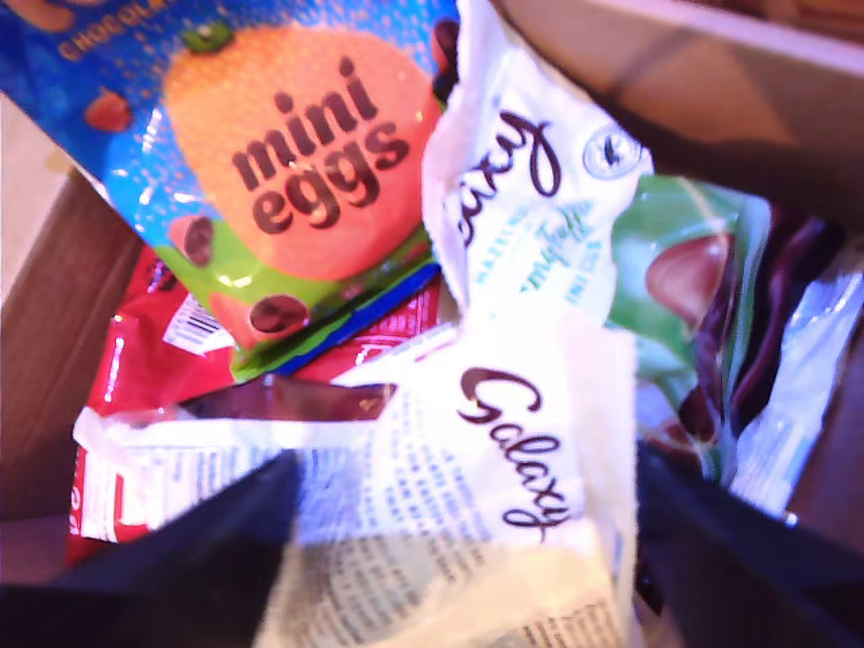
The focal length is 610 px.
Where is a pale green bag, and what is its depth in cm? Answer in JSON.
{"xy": [689, 299], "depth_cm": 12.4}
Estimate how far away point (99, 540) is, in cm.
17.4
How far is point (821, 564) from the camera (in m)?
0.081
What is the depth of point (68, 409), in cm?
19.3
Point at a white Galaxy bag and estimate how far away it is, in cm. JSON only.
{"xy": [459, 501], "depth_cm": 10.2}
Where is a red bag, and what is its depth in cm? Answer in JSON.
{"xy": [150, 339], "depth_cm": 18.0}
